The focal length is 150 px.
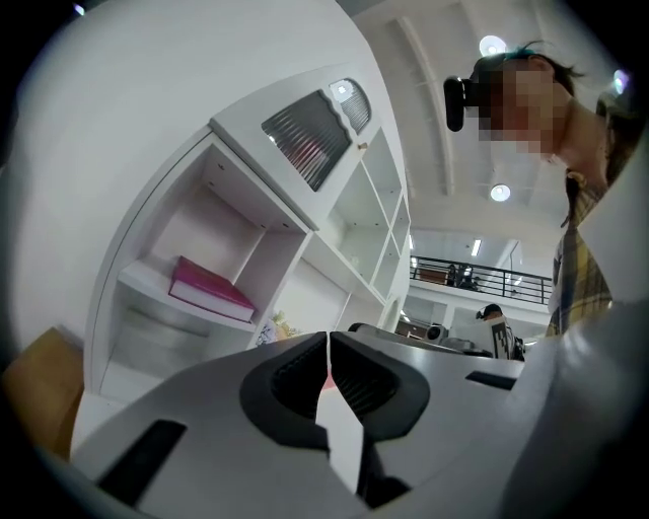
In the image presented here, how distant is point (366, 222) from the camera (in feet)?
2.445

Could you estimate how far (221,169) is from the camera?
0.231 metres

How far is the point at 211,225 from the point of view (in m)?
0.373

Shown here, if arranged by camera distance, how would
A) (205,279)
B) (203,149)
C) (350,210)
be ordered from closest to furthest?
(203,149)
(205,279)
(350,210)

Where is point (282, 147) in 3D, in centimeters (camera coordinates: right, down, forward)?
(-8.5, -21.7, 25.4)

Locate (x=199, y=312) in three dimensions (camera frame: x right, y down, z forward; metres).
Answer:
(-0.199, 0.085, 0.192)

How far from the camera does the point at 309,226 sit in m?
0.342

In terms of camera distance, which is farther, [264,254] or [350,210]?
[350,210]

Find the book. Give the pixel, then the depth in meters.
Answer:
[207,290], 0.207 meters

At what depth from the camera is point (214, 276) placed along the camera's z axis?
35.0cm

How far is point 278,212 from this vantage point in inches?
12.04

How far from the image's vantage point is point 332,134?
13.16 inches

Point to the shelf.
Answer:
[142, 282]

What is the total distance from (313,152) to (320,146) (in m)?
0.032

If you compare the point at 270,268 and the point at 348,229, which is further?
the point at 348,229

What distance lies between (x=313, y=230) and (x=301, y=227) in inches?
1.36

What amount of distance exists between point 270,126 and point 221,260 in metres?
0.377

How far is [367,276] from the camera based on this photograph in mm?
645

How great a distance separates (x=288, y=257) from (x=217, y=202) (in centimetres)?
28.1
